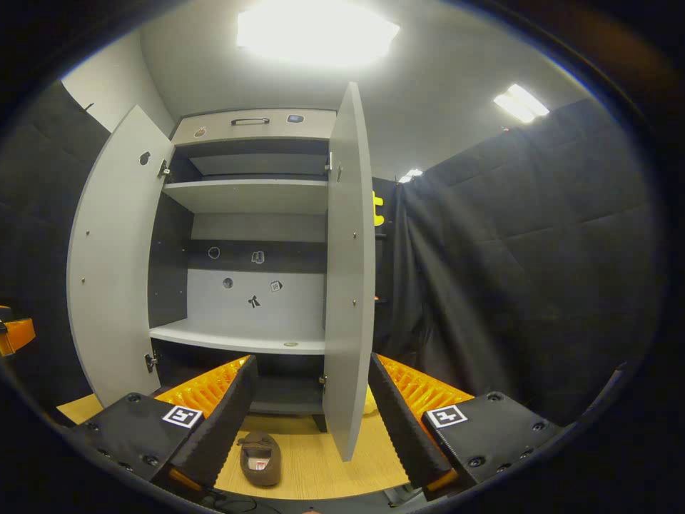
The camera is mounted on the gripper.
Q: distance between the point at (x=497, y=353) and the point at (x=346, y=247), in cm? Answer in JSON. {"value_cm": 86.9}
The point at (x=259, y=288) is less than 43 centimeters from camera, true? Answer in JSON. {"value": false}
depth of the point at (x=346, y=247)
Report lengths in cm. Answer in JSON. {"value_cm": 34.6}
